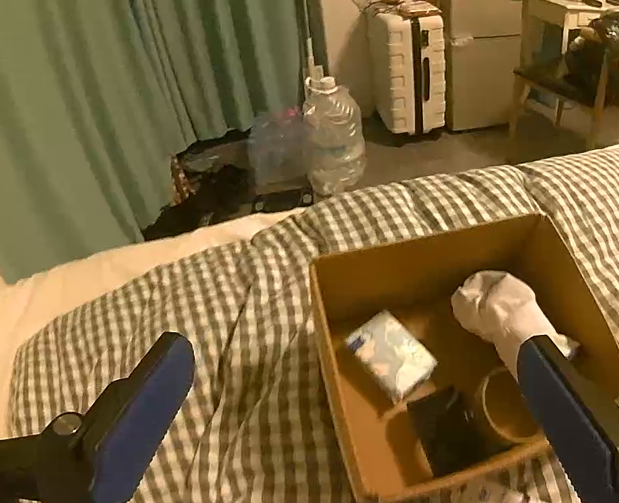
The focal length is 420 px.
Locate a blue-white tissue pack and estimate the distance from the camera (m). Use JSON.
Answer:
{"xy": [391, 354], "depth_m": 0.363}

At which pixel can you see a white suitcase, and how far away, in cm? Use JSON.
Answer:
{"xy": [412, 72], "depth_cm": 168.9}

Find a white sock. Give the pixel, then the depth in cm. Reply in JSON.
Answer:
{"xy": [496, 304], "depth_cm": 33.0}

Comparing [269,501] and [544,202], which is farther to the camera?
[544,202]

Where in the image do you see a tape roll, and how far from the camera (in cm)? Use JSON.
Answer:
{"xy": [502, 405], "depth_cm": 32.5}

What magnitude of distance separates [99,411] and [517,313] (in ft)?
1.078

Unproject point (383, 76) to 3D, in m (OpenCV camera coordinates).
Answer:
(0.337, -0.817, 1.799)

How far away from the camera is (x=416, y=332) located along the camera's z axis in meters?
0.393

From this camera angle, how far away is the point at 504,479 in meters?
0.308

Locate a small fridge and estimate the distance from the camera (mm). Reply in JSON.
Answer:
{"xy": [482, 52], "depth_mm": 1669}

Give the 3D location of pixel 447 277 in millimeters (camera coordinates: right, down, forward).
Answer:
(130, 26, 380)

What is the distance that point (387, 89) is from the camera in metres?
1.805

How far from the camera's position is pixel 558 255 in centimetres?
32.9

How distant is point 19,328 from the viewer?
59.3cm

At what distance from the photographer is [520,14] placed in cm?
154.5

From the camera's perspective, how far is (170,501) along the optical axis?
32.9cm

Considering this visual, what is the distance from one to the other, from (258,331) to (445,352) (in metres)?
0.195

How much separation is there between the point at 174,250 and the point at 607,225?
0.669m

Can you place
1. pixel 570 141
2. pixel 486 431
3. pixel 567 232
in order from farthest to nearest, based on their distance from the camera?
pixel 570 141 > pixel 567 232 > pixel 486 431

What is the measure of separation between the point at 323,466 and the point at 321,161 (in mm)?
1475

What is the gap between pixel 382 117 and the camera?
1986mm

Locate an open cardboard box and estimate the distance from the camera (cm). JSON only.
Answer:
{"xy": [580, 290], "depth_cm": 30.2}
